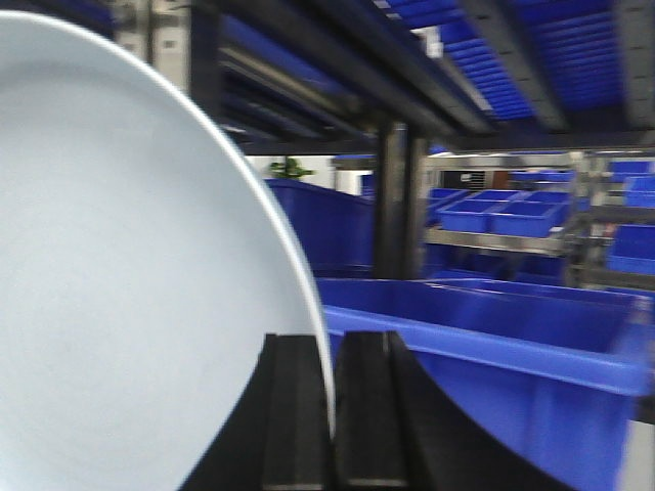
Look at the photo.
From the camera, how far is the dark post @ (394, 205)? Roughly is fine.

102 cm.

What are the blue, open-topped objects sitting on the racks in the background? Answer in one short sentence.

They are plastic storage bins.

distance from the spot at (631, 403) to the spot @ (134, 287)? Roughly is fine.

28 cm.

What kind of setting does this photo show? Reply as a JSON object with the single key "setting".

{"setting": "a storage area with shelving racks"}

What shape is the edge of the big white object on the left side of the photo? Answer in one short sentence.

Its edge is smoothly curved.

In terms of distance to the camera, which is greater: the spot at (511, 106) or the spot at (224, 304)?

The spot at (511, 106).

